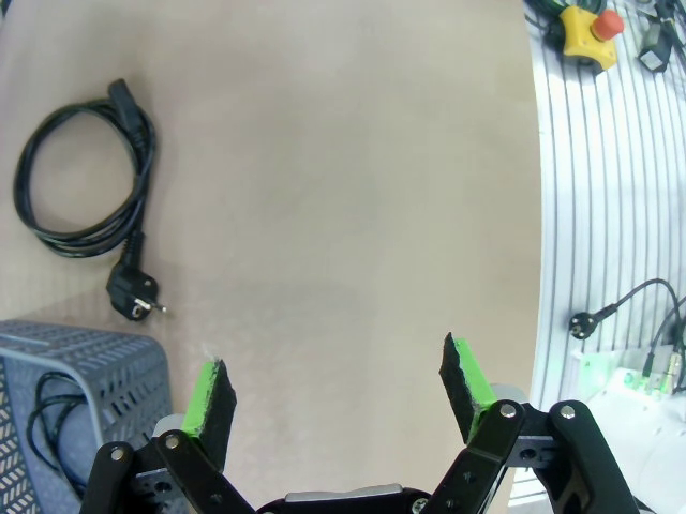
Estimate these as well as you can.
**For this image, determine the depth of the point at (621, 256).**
454 mm

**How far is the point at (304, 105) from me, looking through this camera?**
290 mm

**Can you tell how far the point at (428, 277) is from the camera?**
297 mm

